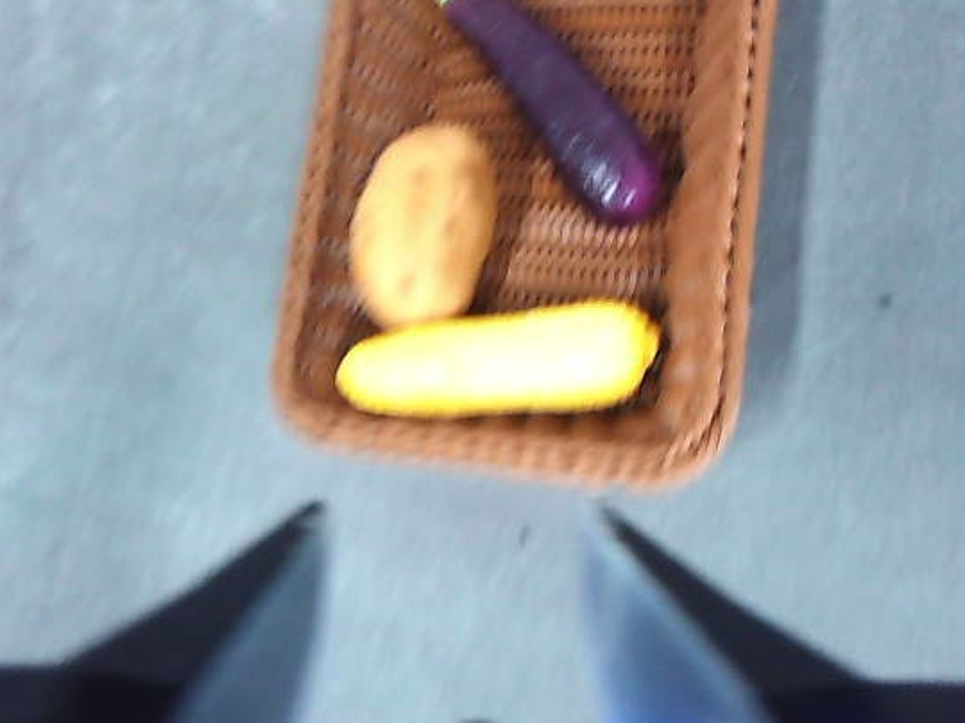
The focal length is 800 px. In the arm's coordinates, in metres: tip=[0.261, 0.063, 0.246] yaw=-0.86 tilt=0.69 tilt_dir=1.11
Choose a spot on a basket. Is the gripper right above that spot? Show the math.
Basket: pixel (706, 238)
Spot straight below the gripper: (626, 558)
Error right in the image ~ 0.041 m
Error up in the image ~ 0.121 m
Image right, in the arm's axes = (cos(yaw), sin(yaw)) = (cos(-0.86), sin(-0.86)) = (0.652, -0.758)
Image up, in the arm's axes = (-sin(yaw), cos(yaw)) = (0.758, 0.652)
Move = error right * image right + error up * image up = 0.041 * (0.652, -0.758) + 0.121 * (0.758, 0.652) = (0.118, 0.048) m
New position = tip + move = (0.261, 0.063) + (0.118, 0.048) = (0.379, 0.111) m
Distance to move = sqrt(0.118**2 + 0.048**2) = 0.127 m
Lined up (within 0.02 m)? 0.127 >= 0.02, so no
